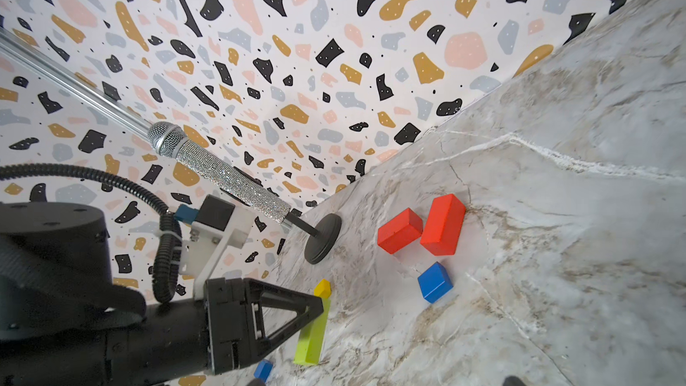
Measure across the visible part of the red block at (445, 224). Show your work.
True span ≈ 3.9 cm
Opposite edges: (427, 220), (461, 229)
Span in pixels = √((461 - 427)² + (229 - 220)²) = 35 px
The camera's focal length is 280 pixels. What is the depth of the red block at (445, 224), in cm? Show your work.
Depth = focal length × true span / span in pixels = 280 × 3.9 / 35 = 31.2 cm
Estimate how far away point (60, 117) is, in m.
0.621
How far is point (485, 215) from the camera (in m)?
0.307
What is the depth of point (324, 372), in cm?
38.2
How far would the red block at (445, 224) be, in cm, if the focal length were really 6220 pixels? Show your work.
Depth = focal length × true span / span in pixels = 6220 × 3.9 / 35 = 693.1 cm
